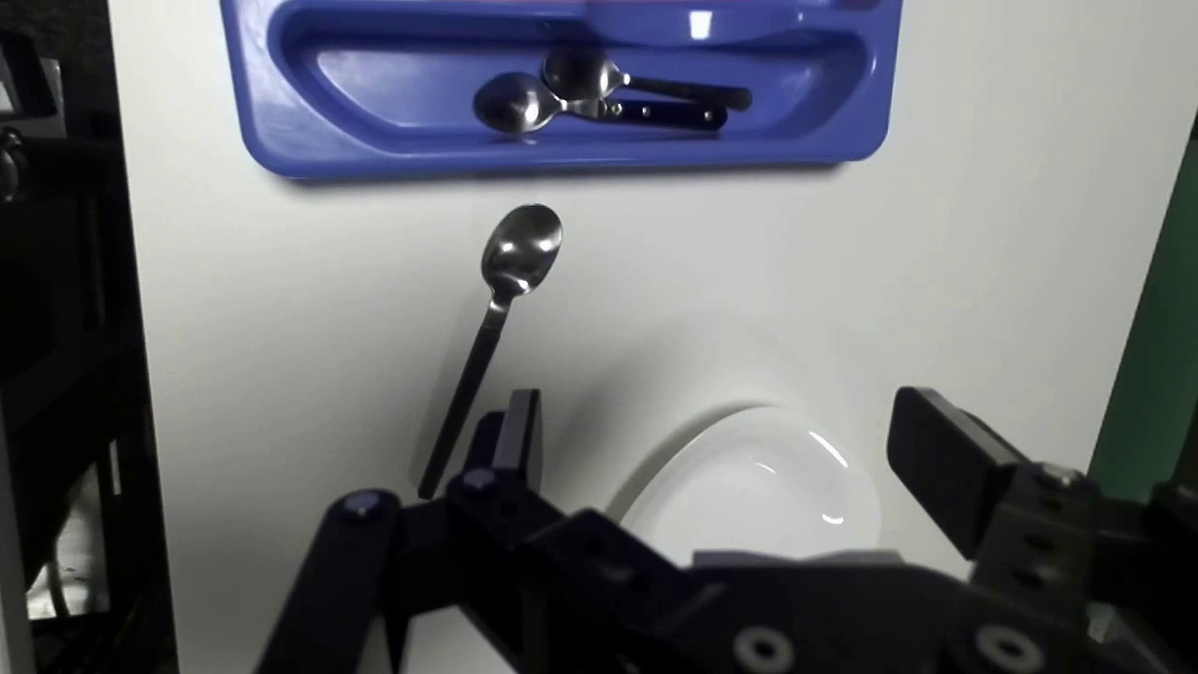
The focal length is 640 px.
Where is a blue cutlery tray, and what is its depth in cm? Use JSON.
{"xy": [373, 161], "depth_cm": 29.6}
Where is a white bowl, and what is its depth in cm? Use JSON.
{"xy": [759, 495], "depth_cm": 48.9}
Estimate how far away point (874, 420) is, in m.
0.51
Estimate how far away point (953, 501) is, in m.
0.13
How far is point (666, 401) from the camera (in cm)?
44.1
